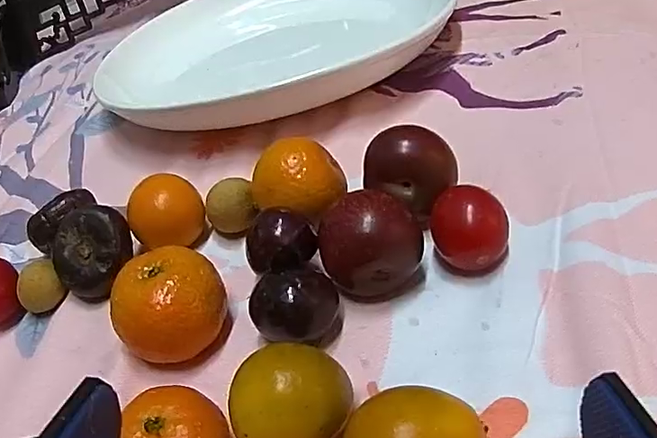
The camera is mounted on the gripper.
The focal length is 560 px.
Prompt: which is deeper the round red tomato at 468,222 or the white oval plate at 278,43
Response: The white oval plate sits farther back.

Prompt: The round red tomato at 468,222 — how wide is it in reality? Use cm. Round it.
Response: It measures about 3 cm.

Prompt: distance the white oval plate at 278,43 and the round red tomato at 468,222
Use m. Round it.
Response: The distance is about 0.26 m.

